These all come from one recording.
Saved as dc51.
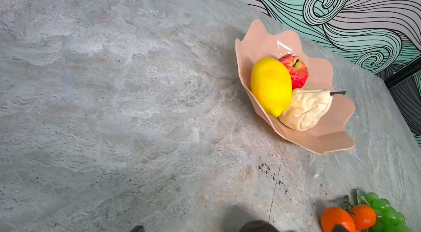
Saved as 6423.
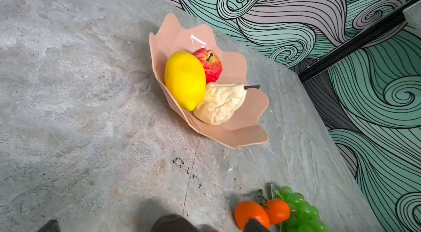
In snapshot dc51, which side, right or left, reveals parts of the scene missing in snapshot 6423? Left.
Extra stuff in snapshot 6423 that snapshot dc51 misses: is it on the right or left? Right.
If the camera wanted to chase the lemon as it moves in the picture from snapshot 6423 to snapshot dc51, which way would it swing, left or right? Right.
